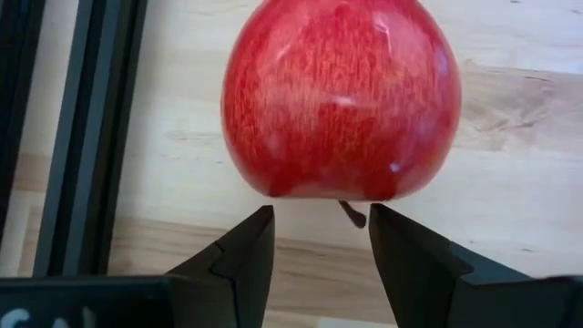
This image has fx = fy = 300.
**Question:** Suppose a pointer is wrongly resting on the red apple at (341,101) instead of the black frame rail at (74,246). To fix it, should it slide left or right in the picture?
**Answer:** left

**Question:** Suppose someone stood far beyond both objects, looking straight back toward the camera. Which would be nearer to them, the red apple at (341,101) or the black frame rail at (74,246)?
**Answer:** the black frame rail

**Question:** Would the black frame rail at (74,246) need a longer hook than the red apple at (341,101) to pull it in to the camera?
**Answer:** yes

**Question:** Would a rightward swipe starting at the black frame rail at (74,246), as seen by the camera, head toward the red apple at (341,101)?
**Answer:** yes

